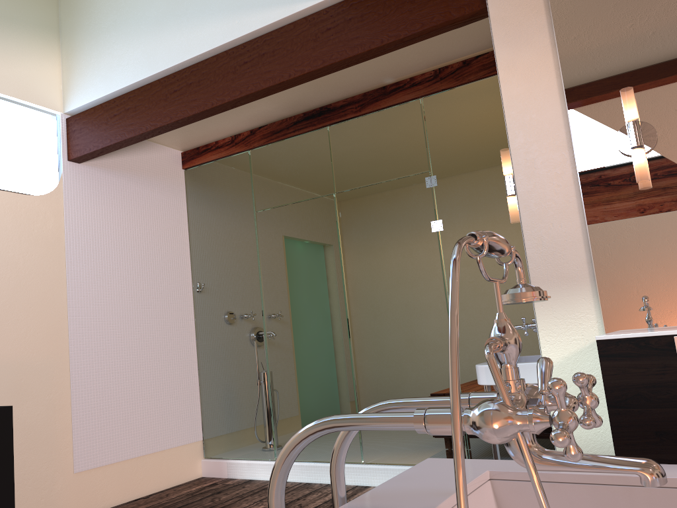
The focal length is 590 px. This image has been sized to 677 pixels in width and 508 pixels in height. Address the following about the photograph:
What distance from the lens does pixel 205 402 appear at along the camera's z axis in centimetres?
440

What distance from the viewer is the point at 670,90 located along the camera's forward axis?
6.62ft

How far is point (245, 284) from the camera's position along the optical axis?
4266 mm

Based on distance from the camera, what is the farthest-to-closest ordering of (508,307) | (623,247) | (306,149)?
1. (306,149)
2. (508,307)
3. (623,247)

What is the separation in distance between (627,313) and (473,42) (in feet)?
6.58

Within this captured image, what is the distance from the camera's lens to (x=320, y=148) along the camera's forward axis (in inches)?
159

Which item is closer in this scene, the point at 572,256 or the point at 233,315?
the point at 572,256

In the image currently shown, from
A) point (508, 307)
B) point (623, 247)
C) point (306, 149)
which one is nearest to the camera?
point (623, 247)

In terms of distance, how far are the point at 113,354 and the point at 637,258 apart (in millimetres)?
3147

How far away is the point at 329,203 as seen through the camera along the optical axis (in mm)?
3947

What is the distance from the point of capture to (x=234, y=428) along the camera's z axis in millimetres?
4261

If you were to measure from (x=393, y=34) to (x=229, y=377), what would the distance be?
2.68 meters

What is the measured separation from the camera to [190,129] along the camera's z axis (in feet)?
14.0

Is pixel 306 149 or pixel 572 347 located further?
pixel 306 149

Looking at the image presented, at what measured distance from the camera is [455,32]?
3238mm

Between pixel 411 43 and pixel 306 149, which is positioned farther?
pixel 306 149

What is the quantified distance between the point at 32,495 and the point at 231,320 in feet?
5.43

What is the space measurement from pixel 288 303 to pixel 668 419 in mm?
2742

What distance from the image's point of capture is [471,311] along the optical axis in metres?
3.39

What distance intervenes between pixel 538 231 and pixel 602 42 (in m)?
0.73

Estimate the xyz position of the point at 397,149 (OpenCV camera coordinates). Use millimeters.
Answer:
(372, -815, 3726)

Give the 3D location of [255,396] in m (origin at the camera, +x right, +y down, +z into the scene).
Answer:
(-0.59, 0.85, 4.17)

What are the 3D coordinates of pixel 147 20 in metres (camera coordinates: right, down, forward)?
(-1.14, -1.53, 3.49)
